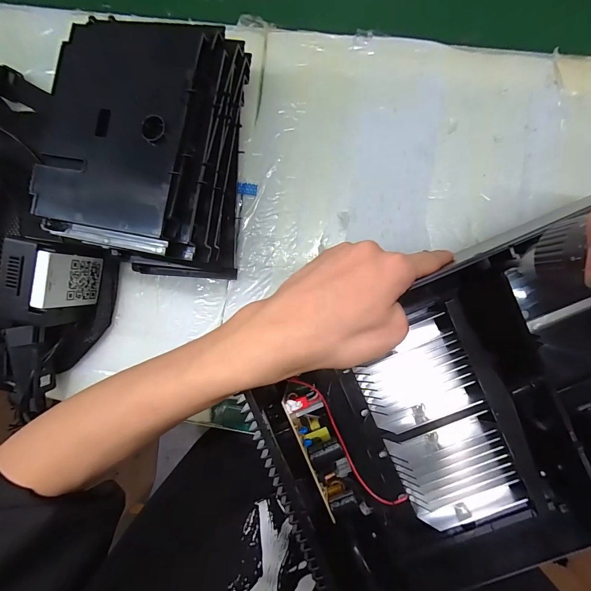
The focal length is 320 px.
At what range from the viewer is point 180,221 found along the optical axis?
0.255 metres

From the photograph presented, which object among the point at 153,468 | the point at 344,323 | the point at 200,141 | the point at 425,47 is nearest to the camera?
the point at 344,323

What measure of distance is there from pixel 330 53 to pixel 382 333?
0.305 m

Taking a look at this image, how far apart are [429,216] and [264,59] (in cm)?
23.9

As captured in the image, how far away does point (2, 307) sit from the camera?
283 millimetres

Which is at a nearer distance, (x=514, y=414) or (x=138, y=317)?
(x=514, y=414)

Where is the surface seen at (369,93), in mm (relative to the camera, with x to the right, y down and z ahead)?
(75, -206, 323)

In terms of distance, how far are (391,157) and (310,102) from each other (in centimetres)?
10.1

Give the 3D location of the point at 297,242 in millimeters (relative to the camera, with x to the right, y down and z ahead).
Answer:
(2, -56, 336)

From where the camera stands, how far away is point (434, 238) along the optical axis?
1.066ft

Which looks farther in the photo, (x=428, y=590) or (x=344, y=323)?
(x=428, y=590)

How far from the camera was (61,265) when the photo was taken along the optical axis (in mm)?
291

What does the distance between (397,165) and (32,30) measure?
425 mm

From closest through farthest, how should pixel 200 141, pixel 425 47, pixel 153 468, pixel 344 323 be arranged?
1. pixel 344 323
2. pixel 200 141
3. pixel 425 47
4. pixel 153 468

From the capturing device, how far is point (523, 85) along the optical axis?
31.3cm

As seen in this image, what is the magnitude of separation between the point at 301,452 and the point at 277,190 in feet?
0.819

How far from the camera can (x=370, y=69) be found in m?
0.322

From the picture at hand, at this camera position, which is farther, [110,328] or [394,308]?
[110,328]

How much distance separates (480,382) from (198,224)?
0.808 ft

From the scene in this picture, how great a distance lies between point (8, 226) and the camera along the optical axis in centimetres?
35.1

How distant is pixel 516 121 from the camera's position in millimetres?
314

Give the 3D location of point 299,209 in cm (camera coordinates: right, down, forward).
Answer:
(0.4, -9.1, 33.5)

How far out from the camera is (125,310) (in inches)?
13.83
